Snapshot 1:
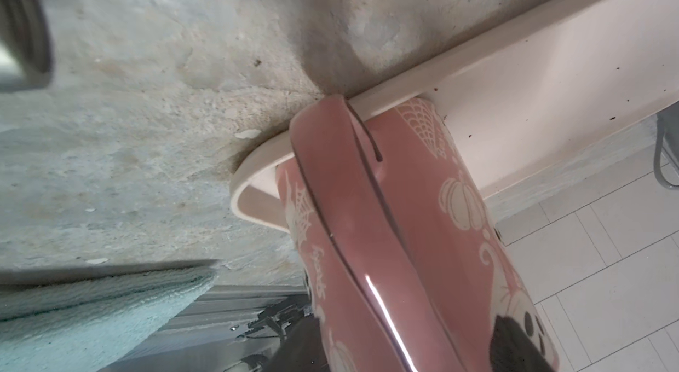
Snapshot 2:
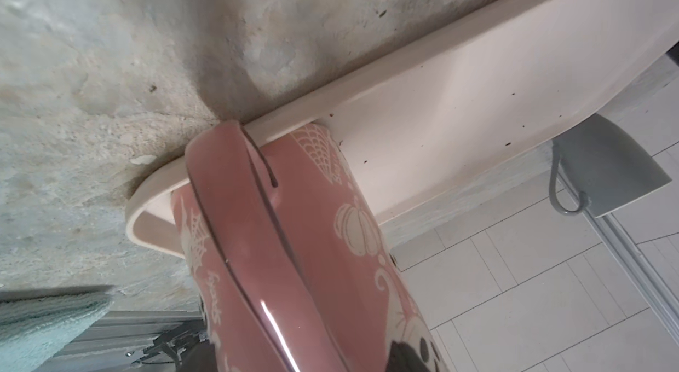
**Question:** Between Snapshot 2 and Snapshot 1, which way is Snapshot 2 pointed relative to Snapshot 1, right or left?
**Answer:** right

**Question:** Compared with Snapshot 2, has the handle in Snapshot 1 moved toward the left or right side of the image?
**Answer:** right

